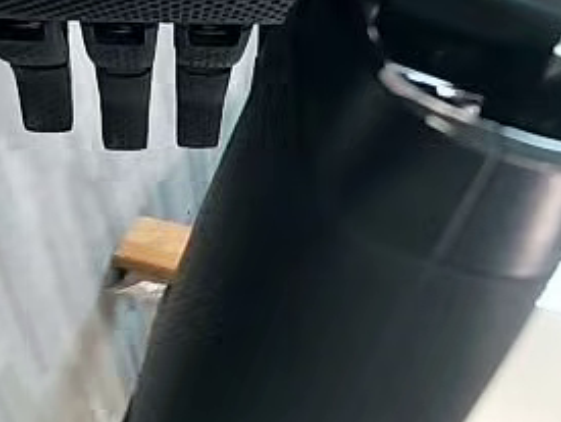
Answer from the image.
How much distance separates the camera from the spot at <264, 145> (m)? 0.070 meters, roughly.
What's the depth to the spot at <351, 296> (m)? Roughly 0.068 meters.
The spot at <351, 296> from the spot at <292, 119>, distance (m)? Roughly 0.020 meters in a straight line.
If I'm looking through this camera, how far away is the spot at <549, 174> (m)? Roughly 0.066 meters from the viewpoint.
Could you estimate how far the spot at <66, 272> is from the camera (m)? 1.316 meters.
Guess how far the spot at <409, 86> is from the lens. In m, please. Estimated at 0.062 meters.
